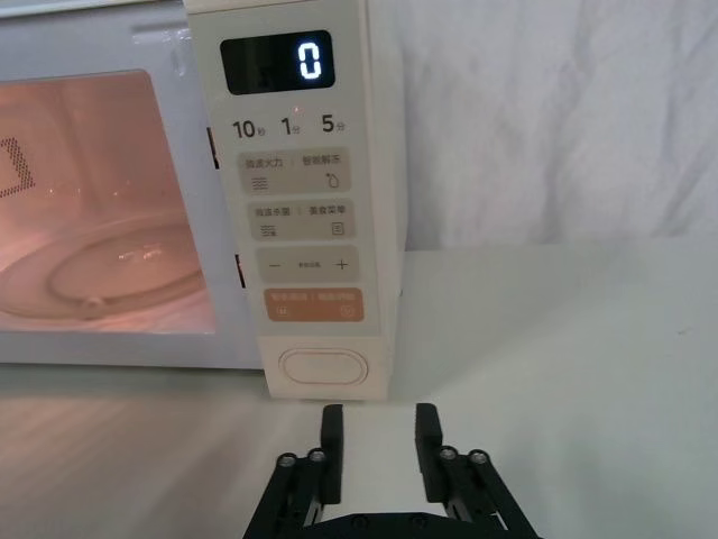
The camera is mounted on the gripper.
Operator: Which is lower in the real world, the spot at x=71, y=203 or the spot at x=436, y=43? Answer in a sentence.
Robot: It's the spot at x=71, y=203.
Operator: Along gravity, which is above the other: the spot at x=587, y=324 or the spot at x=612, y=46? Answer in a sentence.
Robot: It's the spot at x=612, y=46.
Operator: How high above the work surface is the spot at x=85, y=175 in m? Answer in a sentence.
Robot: It's 0.109 m up.
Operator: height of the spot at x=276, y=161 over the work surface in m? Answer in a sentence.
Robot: It's 0.171 m up.
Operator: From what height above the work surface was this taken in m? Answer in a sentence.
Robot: The camera is at 0.219 m.
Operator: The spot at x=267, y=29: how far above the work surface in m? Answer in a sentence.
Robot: Its height is 0.230 m.
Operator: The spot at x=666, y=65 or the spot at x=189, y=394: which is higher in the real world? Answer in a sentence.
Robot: It's the spot at x=666, y=65.
